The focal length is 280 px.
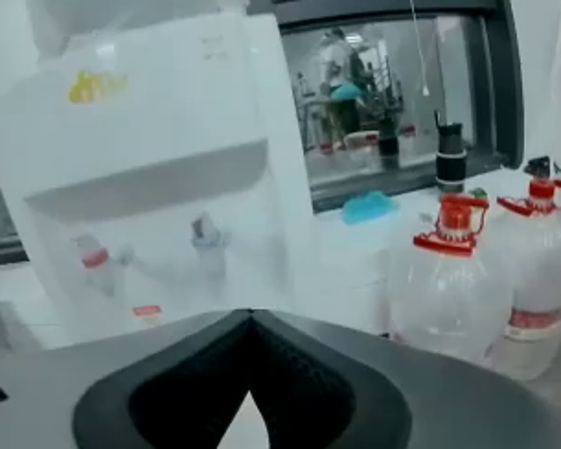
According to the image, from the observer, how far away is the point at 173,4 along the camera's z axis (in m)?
0.231

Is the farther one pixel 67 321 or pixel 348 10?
pixel 348 10

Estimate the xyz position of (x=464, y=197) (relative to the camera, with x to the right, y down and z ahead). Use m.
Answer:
(0.420, -0.050, 0.579)

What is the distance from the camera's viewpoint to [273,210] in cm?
25.6

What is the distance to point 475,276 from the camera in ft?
1.578

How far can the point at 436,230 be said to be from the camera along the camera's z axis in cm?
54.9

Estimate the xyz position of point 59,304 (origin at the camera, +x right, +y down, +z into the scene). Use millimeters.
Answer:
(-241, 98, 256)

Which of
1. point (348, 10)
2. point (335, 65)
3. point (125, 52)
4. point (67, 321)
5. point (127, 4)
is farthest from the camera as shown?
point (335, 65)

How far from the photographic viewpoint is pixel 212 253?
0.752 ft

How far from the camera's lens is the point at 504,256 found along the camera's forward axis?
1.590 ft

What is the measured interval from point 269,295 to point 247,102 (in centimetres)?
20.3

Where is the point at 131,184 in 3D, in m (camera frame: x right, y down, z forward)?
(-0.140, -0.035, 0.239)

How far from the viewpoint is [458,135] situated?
0.748 metres

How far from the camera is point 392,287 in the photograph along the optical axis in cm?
62.1

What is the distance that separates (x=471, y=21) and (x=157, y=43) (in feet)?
4.339

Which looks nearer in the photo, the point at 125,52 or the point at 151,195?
the point at 125,52

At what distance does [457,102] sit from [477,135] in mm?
186

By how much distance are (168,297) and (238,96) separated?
23.0 centimetres

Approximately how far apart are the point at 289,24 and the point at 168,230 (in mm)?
790

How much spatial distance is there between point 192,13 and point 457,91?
131.5 cm

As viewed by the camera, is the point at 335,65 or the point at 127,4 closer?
the point at 127,4

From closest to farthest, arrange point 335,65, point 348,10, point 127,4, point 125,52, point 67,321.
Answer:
point 125,52
point 127,4
point 67,321
point 348,10
point 335,65

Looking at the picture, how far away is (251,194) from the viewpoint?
25.5 cm
